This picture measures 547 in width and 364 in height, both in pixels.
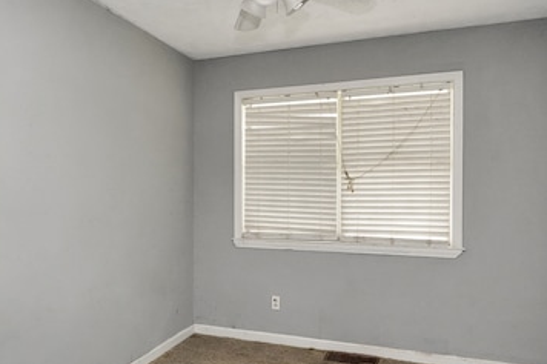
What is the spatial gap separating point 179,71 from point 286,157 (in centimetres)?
121

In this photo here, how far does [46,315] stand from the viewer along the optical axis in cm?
242

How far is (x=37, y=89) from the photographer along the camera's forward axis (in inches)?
92.1

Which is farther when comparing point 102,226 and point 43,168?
point 102,226

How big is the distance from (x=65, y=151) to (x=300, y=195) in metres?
2.00

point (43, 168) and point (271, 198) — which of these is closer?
point (43, 168)

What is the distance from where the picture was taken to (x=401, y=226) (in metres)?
3.59

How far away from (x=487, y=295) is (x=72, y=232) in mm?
2940

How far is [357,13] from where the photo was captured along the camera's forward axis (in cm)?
309

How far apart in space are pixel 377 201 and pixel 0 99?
8.99 feet

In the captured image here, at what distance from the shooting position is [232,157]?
399cm

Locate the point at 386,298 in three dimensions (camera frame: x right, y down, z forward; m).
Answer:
(0.88, 0.92, 3.60)

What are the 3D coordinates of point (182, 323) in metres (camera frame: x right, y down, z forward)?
(-0.81, 1.24, 3.85)

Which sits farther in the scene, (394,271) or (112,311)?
(394,271)

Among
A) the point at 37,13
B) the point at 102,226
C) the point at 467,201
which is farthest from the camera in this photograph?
the point at 467,201

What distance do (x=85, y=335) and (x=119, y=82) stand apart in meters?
1.70

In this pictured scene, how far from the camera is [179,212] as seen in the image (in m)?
3.82

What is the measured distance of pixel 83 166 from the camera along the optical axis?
2697 mm

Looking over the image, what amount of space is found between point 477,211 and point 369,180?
806 millimetres

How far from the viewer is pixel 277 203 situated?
12.9 ft

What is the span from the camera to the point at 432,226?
11.5ft

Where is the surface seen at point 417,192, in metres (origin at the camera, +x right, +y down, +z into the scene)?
(1.11, 0.08, 3.55)

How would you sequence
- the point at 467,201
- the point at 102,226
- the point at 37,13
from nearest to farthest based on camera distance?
the point at 37,13
the point at 102,226
the point at 467,201
